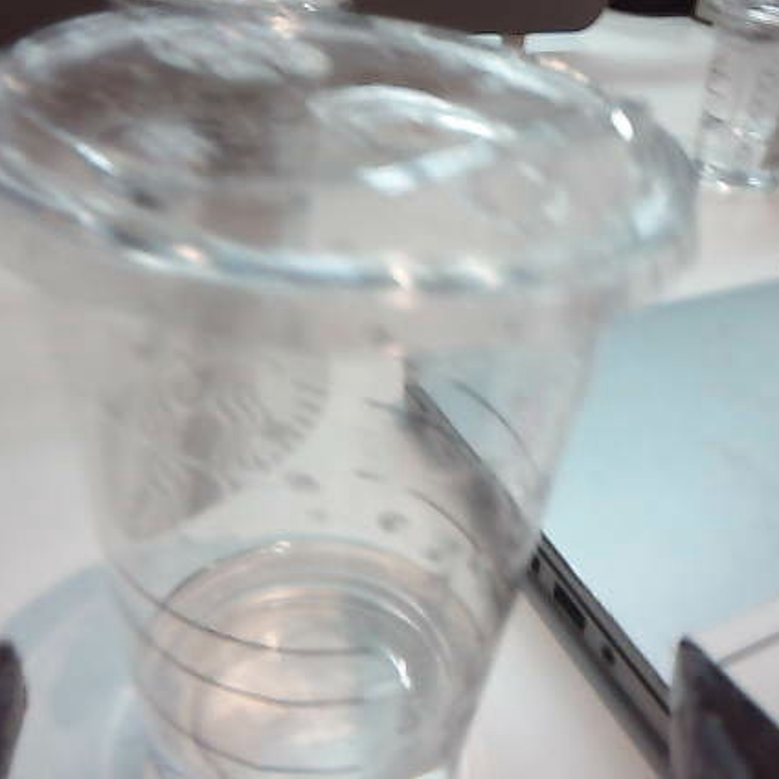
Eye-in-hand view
Fingertips to the laptop at pixel (776, 430), what's the distance?

approx. 0.222 metres

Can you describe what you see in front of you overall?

A clear plastic cup fills much of the view, standing on a white surface. A silver laptop sits to its right, and another clear container stands in the background at the top right. The dark tips of your gripper show at the lower left and right edges.

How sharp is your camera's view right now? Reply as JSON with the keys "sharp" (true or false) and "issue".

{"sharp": false, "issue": "blur"}

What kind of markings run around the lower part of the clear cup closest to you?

Thin, dark curved lines

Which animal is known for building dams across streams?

The beaver

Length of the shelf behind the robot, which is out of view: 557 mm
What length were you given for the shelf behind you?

557 mm

